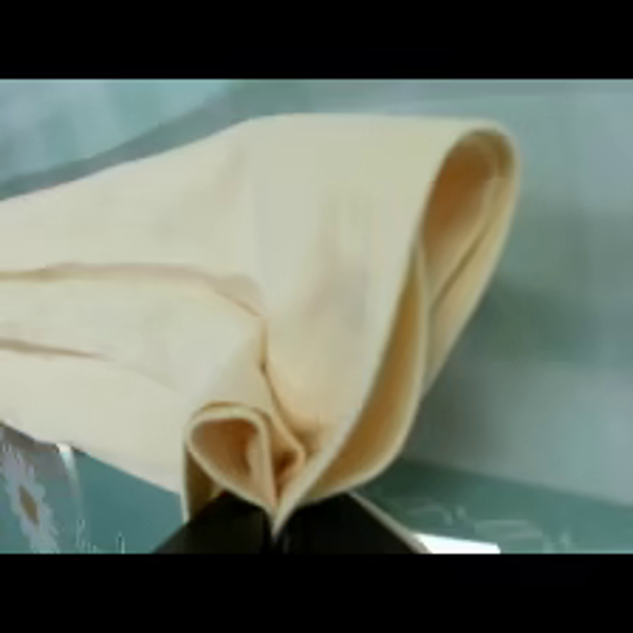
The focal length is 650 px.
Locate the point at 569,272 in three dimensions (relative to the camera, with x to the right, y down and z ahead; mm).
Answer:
(70, -19, 155)

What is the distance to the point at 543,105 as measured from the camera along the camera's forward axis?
5.66 inches

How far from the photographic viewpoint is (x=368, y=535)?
13.8 centimetres

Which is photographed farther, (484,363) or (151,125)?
(151,125)

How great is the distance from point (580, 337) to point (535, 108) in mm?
56

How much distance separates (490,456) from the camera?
0.634 feet

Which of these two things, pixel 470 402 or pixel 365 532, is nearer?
pixel 365 532

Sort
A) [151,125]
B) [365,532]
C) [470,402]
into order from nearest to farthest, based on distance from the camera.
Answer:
[365,532]
[470,402]
[151,125]

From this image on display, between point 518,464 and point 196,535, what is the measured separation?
100mm

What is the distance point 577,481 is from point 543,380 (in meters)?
0.029

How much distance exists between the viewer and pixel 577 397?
0.544 ft

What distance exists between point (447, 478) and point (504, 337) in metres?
0.056

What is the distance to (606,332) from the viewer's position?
0.155 m

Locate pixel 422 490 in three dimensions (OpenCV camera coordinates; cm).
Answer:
(5.0, 4.7, 21.9)

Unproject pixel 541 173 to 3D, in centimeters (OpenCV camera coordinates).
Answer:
(6.2, -4.1, 15.0)

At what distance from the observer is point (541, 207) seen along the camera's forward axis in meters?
0.156

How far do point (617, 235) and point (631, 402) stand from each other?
4.1 cm

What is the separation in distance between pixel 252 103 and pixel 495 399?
0.125 meters

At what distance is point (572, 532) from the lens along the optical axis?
18.1 centimetres

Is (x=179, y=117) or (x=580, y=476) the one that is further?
(x=179, y=117)

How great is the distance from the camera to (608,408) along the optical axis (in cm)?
16.1

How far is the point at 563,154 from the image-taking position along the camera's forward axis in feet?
0.474

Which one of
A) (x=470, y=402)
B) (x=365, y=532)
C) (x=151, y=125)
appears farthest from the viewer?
(x=151, y=125)
